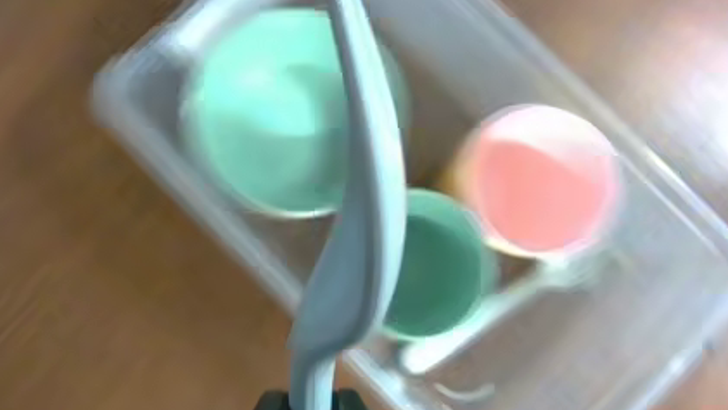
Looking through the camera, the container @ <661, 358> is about 0.394 m away.
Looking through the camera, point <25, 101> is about 0.393 m away.
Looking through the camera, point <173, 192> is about 0.391 m away.
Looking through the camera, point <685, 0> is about 0.423 m away.
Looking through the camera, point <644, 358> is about 0.394 m away.
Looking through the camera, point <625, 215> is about 0.404 m away.
